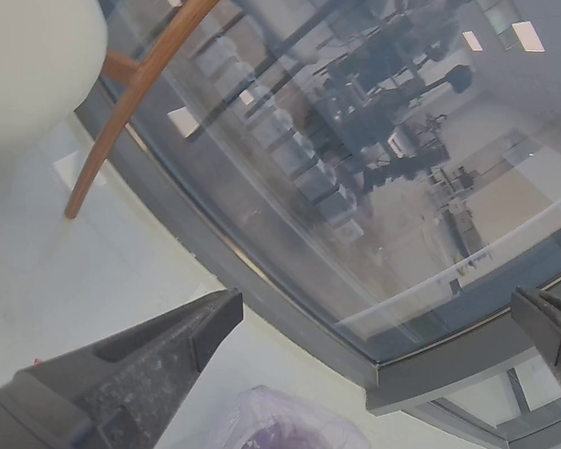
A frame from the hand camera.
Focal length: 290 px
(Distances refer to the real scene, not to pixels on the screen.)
How much distance lies between point (251, 241) and point (242, 160), point to point?
=> Around 0.245 m, point to point.
Give an estimate of the distance between point (300, 277) and point (425, 84).
=> I get 0.633 m.
How far off is point (242, 160) from whoever took this picture?
=> That's 0.734 m.
Is it the case that point (307, 20) is closer to the camera than point (116, 157)?
=> yes
Tell me which of point (425, 84) and point (300, 277) is more distant from the lens.
=> Looks like point (300, 277).
